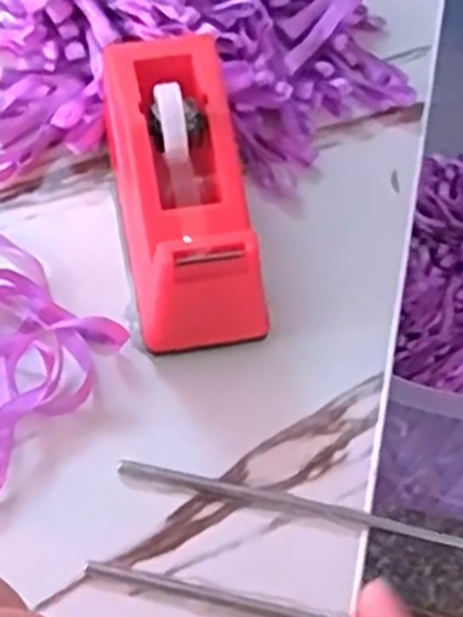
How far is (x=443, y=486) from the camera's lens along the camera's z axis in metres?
0.748

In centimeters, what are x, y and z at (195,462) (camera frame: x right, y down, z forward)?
(-1.7, 7.1, 39.5)

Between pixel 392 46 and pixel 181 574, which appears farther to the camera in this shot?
pixel 392 46

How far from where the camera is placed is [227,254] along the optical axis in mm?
378

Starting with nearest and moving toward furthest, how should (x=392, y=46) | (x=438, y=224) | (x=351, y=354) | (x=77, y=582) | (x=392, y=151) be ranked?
(x=77, y=582) → (x=351, y=354) → (x=392, y=151) → (x=392, y=46) → (x=438, y=224)

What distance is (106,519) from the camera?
37.3 centimetres

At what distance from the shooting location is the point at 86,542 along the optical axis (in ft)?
1.203

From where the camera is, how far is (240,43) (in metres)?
0.505

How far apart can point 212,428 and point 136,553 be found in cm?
7.1

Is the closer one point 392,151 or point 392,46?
point 392,151

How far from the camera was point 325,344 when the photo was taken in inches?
17.23

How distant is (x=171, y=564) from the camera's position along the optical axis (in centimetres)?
36.5

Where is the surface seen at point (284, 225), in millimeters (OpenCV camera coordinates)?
(28, -43, 476)

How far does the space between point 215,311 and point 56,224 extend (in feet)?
0.398

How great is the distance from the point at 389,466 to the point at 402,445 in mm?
21

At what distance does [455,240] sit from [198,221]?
573 millimetres

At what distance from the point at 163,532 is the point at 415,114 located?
0.990 feet

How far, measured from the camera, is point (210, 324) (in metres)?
0.408

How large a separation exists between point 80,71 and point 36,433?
0.753 ft

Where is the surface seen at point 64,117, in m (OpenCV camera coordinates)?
(-0.095, -0.107, 0.498)

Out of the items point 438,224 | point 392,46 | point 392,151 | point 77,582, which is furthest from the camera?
point 438,224

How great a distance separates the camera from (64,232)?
467mm

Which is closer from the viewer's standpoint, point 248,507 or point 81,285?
point 248,507
